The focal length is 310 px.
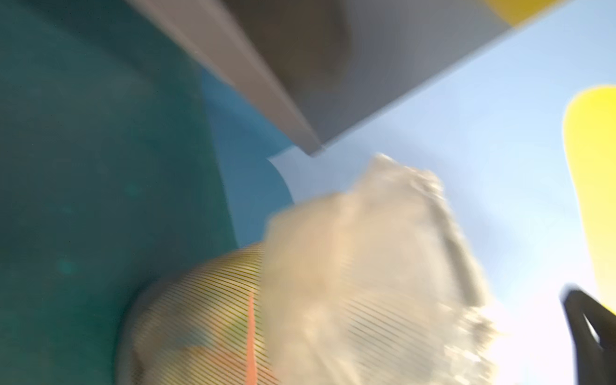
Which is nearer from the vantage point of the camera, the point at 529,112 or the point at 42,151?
the point at 42,151

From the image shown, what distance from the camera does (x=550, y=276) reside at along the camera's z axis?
504mm

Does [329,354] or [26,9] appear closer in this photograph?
[329,354]

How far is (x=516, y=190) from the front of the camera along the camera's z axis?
51.5cm

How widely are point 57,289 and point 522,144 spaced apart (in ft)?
1.949

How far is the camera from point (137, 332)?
233mm

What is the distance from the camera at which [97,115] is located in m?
0.284

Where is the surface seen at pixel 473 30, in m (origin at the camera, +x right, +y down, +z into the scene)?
(0.097, -0.089, 0.219)

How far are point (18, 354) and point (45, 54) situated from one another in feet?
0.738

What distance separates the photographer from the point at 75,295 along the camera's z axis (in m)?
0.213

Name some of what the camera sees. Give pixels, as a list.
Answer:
- sticky note [250,351]
- mesh bin [186,369]

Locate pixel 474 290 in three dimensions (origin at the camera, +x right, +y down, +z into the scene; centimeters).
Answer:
(7.8, 4.5, 16.0)

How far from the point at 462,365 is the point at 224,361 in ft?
0.467

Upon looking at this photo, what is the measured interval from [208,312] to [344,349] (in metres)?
0.111

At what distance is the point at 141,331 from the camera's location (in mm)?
233

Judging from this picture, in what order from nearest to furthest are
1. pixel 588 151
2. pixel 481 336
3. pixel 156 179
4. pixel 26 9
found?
pixel 481 336
pixel 26 9
pixel 156 179
pixel 588 151

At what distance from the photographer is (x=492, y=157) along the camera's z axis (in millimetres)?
522

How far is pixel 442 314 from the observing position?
152 millimetres
